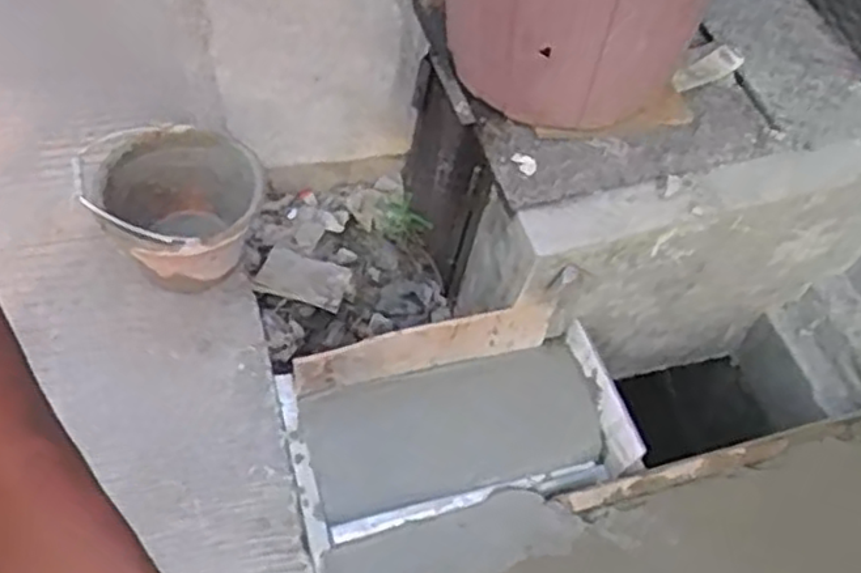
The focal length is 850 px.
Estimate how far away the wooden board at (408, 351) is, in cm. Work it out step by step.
Opposite edges: (293, 378), (552, 319)
Real size ≈ 41.3 cm
Size in pixels = √((552 - 293)² + (378 - 319)²) = 266 px
Depth = focal length · real size / size in pixels = 850 · 41.3 / 266 = 132.0 cm
